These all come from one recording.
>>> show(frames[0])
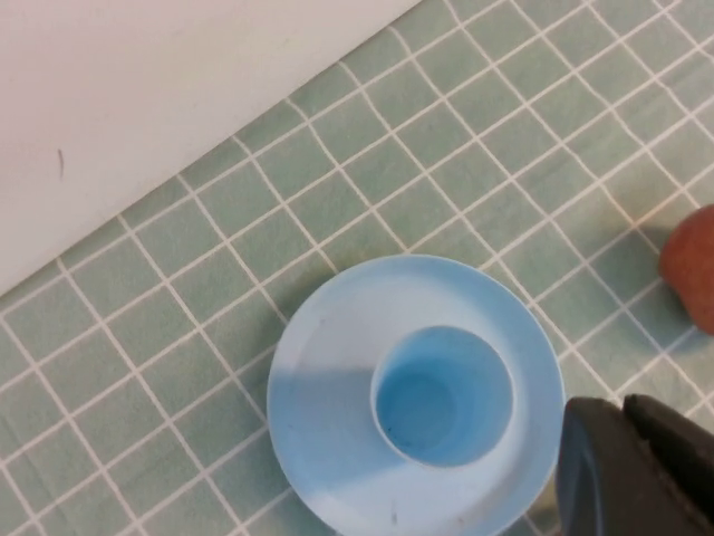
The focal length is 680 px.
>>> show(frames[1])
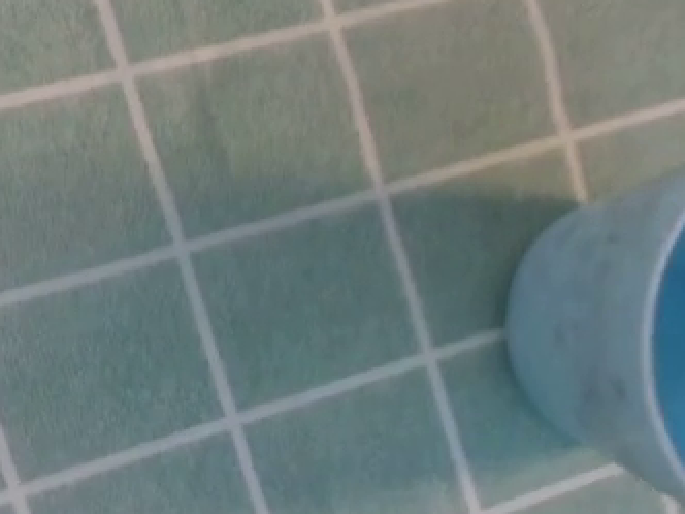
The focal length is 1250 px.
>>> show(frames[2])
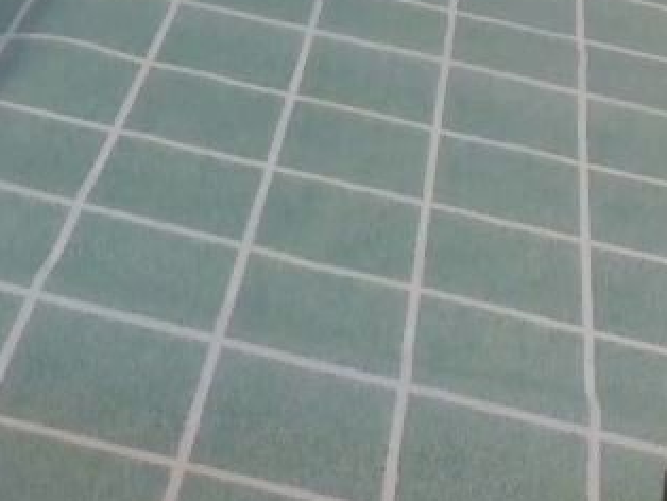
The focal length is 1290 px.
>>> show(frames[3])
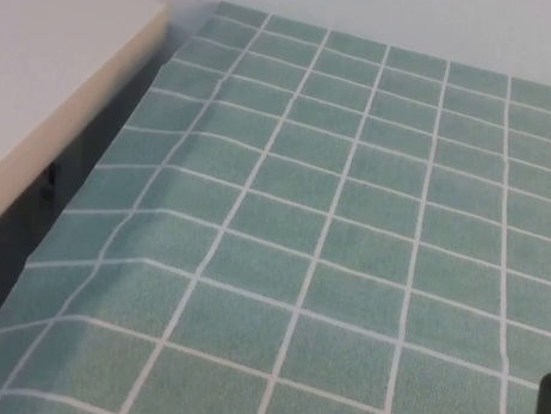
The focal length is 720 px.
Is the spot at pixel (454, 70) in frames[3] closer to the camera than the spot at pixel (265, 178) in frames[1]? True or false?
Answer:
false
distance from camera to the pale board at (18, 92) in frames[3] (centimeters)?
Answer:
52.7
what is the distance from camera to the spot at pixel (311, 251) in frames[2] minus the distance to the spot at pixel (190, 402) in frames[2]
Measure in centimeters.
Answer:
6.3
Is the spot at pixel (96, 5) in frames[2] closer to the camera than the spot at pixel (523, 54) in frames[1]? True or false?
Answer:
false
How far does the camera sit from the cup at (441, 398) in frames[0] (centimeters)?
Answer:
47.0
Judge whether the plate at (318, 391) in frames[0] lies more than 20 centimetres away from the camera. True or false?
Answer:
true
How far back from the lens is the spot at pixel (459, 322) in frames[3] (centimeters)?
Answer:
40.9
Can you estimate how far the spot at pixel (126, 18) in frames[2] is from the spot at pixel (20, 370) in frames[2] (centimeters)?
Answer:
20.5
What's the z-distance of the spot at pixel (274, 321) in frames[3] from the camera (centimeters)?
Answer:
37.9
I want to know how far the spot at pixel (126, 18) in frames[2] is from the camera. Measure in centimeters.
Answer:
52.3
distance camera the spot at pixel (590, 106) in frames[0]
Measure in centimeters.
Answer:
56.6
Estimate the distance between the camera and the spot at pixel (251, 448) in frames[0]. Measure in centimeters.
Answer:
47.2
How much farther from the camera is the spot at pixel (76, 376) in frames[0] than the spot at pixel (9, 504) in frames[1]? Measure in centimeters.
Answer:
15.3
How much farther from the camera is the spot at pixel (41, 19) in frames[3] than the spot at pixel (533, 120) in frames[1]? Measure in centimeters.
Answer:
25.9
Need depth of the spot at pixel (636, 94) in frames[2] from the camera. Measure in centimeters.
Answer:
55.5
